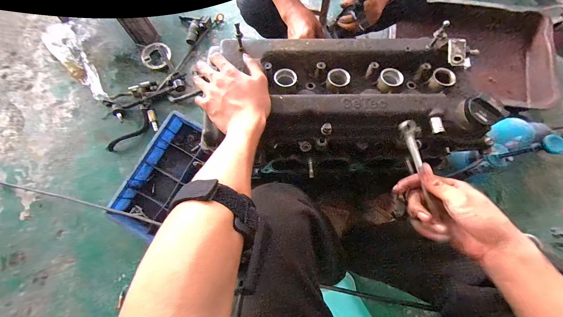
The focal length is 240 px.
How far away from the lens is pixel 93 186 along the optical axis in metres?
0.924

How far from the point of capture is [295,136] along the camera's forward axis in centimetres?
41.2

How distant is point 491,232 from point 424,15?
3.518 feet

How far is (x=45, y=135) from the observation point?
3.281ft

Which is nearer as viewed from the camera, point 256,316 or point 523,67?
point 256,316

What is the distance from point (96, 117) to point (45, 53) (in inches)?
16.90

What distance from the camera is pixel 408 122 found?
31.3cm

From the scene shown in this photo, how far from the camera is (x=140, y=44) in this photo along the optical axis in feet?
3.390

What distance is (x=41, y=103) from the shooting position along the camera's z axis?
3.405 ft

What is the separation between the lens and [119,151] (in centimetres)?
96.1

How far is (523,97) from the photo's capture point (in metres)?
1.009

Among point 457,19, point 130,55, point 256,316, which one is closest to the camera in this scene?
point 256,316

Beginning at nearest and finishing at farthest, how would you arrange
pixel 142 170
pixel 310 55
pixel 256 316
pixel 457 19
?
pixel 256 316, pixel 310 55, pixel 142 170, pixel 457 19

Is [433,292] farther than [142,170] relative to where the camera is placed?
No

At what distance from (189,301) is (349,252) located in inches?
17.03

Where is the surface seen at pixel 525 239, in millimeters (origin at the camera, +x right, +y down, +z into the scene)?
(267, 89, 265)

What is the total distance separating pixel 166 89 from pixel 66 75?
475 millimetres

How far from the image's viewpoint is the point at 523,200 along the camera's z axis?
0.946 meters

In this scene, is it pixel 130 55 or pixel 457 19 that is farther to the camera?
pixel 130 55

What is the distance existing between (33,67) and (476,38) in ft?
6.258

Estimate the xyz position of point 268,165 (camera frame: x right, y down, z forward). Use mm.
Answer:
(-24, 13, 451)

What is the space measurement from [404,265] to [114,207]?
0.872 meters

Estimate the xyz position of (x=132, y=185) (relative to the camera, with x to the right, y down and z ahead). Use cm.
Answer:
(-53.3, 9.5, 86.4)
